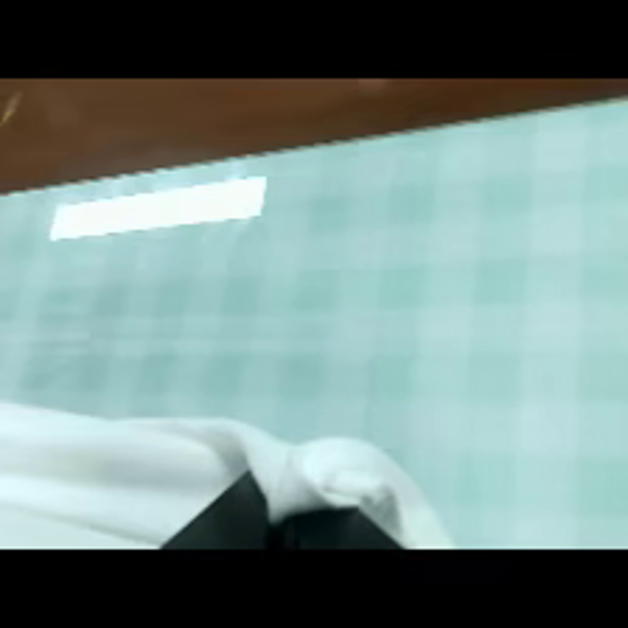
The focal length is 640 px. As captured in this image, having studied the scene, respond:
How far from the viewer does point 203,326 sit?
617 mm

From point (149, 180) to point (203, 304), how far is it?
0.176 metres

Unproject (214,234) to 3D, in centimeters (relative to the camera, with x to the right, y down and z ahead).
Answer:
(-5.8, -11.5, 64.3)

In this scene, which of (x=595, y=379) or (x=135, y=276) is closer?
(x=595, y=379)

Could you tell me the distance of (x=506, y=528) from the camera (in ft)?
1.479

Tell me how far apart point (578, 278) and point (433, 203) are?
0.137 m

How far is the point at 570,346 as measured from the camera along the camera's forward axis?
1.553ft

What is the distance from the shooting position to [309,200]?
1.995 feet

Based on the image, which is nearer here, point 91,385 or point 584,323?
point 584,323

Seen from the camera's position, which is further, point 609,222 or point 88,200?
point 88,200

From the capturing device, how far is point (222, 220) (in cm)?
64.8

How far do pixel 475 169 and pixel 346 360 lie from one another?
19.7 cm

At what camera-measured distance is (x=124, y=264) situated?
0.681m

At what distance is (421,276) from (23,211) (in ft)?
1.634

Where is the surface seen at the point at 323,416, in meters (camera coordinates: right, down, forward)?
(0.043, 0.056, 0.536)

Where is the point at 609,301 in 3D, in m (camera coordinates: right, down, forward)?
(0.247, -0.035, 0.472)

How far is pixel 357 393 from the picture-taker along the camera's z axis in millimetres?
530

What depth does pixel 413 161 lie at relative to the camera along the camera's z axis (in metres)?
0.575

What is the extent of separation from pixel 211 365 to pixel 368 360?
15.1cm

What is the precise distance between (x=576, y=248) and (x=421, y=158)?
0.516 feet

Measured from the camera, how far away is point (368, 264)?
562 mm
